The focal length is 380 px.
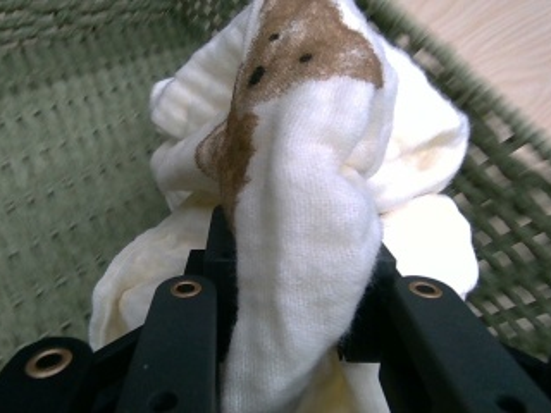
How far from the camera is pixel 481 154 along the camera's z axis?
14.8cm

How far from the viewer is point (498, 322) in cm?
17.9

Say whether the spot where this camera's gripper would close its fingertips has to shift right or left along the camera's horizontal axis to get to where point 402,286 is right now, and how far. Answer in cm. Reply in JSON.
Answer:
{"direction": "right", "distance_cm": 2.3}

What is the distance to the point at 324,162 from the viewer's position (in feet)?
0.221

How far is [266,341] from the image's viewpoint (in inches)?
2.80

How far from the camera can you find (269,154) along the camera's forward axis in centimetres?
7.0

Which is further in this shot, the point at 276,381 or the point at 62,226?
the point at 62,226

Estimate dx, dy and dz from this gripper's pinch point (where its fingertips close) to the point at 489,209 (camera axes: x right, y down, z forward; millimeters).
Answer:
(84, -6, 41)

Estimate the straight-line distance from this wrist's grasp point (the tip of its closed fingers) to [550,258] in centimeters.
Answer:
10.5

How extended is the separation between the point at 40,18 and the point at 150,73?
0.077 m

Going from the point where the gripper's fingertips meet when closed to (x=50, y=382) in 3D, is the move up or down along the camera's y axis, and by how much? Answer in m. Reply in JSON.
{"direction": "down", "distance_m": 0.018}

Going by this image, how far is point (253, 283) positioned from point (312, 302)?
0.012 meters

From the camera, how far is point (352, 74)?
0.230 feet

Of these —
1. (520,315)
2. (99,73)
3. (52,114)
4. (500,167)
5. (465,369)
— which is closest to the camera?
(465,369)

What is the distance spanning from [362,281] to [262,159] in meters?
0.030

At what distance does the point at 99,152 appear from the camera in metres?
0.222

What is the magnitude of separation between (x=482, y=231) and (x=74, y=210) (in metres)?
0.203

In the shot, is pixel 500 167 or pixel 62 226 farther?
pixel 62 226

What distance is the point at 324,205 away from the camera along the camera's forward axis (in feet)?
0.218

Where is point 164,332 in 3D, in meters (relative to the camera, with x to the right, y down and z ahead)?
(-0.018, 0.021, 0.059)

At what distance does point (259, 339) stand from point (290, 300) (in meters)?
0.010

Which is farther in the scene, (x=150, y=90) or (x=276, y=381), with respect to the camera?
(x=150, y=90)

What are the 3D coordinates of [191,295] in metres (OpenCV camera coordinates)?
(-0.016, 0.017, 0.070)

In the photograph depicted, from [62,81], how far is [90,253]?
0.413 ft

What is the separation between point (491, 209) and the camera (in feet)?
0.508

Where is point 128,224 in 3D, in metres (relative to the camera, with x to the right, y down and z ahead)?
(-0.083, 0.010, 0.206)

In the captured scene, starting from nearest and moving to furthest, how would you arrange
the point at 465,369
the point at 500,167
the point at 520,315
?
1. the point at 465,369
2. the point at 500,167
3. the point at 520,315
